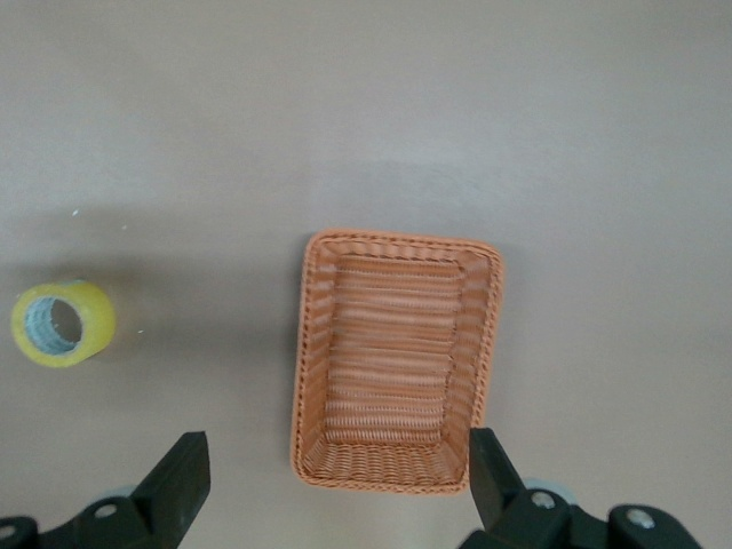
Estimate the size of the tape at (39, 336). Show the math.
Physical size ~ 10.6 cm
Edges: (58, 282), (68, 365)
Apparent size = sqrt((68 - 58)**2 + (365 - 282)**2) = 84 px
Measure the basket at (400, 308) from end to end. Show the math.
Physical size ~ 33.2 cm
Edges: (385, 491), (406, 235)
Apparent size = sqrt((406 - 385)**2 + (491 - 235)**2) = 257 px
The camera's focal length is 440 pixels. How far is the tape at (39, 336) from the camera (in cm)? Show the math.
Depth = focal length * physical size / apparent size = 440 * 10.6 / 84 = 55.5 cm
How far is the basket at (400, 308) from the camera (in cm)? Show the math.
Depth = focal length * physical size / apparent size = 440 * 33.2 / 257 = 56.8 cm
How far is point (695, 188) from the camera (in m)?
0.580
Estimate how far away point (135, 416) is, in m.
0.618
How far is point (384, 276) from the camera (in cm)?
59.2
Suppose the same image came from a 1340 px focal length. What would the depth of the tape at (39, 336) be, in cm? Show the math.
Depth = focal length * physical size / apparent size = 1340 * 10.6 / 84 = 169.1 cm
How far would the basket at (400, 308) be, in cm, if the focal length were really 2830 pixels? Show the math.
Depth = focal length * physical size / apparent size = 2830 * 33.2 / 257 = 365.6 cm
